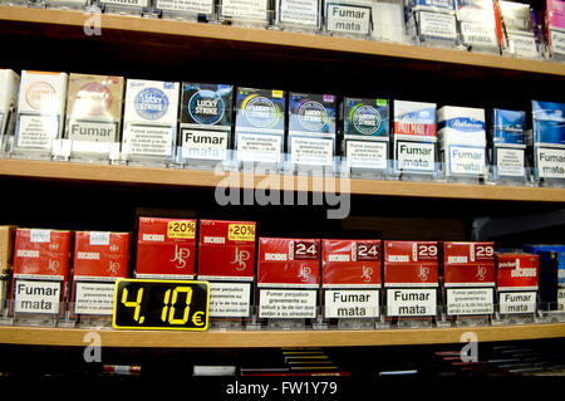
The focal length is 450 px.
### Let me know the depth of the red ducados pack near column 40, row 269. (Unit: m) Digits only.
0.451

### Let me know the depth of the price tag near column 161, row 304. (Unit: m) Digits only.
0.453

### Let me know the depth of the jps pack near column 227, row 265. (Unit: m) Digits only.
0.468

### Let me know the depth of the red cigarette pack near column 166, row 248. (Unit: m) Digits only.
0.462

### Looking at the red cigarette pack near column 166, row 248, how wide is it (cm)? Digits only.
6.4

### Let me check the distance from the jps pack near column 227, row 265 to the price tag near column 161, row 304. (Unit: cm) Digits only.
7.7

